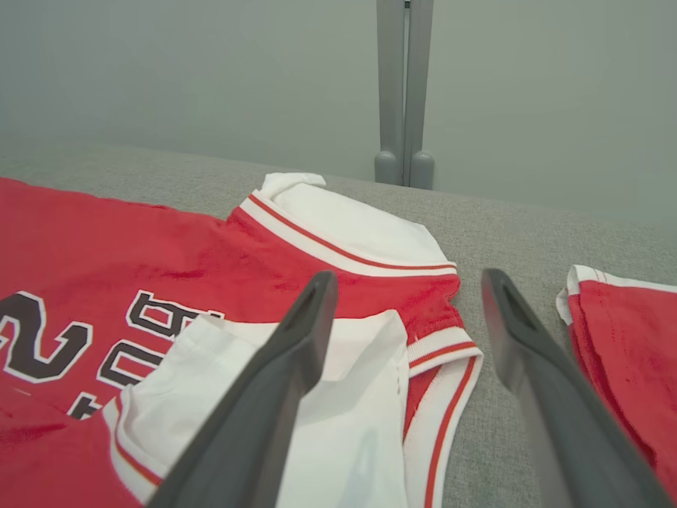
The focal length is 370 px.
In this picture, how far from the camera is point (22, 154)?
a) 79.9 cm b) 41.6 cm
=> b)
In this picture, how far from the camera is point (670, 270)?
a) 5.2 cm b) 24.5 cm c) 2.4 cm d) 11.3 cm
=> b)
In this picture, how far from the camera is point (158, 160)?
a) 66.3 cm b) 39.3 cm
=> b)
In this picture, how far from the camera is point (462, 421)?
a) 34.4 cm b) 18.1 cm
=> b)
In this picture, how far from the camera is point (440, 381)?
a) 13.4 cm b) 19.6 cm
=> b)
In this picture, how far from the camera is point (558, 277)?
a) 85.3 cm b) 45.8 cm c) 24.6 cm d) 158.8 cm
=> c)
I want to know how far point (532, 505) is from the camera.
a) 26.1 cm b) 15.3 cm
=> b)
